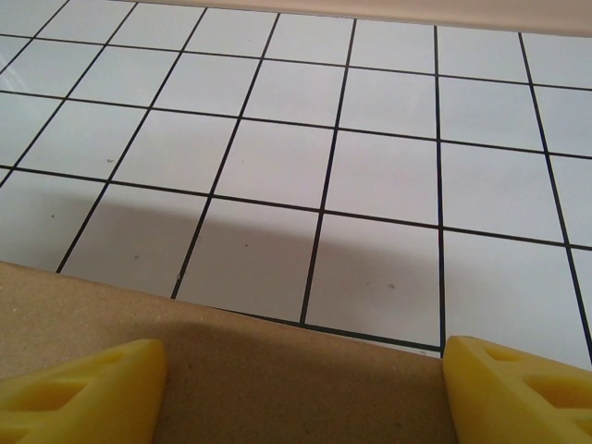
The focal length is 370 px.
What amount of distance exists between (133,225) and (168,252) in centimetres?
4.4

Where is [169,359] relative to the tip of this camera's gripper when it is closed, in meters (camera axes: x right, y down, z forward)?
(-0.035, 0.000, 0.002)

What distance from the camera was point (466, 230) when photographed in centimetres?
30.0

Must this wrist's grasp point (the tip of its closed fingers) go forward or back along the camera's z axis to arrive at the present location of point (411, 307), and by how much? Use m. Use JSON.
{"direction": "forward", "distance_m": 0.175}

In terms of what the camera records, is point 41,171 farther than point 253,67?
No

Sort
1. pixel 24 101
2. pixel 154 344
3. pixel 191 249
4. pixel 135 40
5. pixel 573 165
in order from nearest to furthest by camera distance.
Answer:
pixel 154 344
pixel 191 249
pixel 573 165
pixel 24 101
pixel 135 40

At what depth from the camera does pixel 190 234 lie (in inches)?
12.01

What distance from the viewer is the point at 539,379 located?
7.0 centimetres

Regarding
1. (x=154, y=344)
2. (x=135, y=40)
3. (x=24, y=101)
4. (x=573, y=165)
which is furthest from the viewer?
(x=135, y=40)

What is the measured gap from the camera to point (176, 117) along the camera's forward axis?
0.379 meters

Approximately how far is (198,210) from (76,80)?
24.6 cm

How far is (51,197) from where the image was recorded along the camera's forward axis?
0.329 meters

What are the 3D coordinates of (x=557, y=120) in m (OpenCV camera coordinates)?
(0.262, -0.105, 0.363)

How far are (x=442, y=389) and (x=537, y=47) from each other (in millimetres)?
485

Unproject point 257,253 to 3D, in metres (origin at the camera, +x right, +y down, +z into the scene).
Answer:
(-0.031, 0.023, 0.294)

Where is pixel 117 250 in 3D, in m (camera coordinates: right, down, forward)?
(-0.146, 0.020, 0.299)

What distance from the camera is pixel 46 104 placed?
395mm

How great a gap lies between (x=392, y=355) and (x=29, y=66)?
0.530 m

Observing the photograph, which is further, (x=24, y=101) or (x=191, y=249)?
(x=24, y=101)

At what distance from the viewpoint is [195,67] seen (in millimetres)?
420

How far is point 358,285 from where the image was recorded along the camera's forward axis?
0.913 feet

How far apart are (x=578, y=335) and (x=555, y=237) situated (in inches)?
3.15

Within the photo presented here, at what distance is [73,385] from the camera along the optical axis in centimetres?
7.0

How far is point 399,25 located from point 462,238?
1.001 feet

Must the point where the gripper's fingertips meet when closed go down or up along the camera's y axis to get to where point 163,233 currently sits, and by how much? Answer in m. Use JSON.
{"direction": "up", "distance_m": 0.028}

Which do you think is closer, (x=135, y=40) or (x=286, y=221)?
(x=286, y=221)

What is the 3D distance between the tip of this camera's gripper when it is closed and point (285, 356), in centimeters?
0.5
